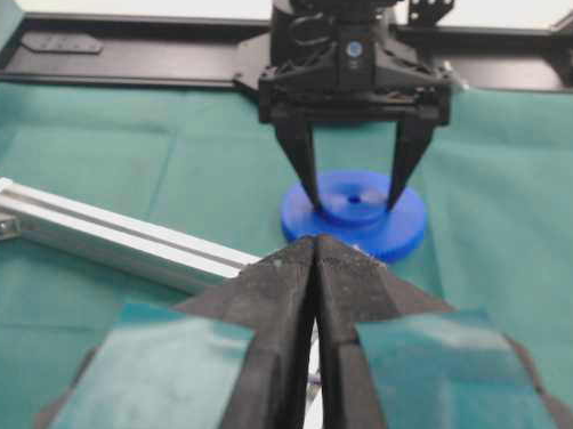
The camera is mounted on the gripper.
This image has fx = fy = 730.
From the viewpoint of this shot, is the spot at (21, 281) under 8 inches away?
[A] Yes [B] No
[B]
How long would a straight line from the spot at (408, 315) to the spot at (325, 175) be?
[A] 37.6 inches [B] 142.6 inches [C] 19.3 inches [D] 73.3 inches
[C]
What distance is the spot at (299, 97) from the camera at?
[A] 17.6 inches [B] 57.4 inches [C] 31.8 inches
[A]
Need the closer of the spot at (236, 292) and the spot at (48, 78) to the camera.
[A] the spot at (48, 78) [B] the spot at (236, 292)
[B]
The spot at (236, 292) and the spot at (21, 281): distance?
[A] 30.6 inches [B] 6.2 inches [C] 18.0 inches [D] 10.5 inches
[C]
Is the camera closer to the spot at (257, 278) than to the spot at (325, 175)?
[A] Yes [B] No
[A]
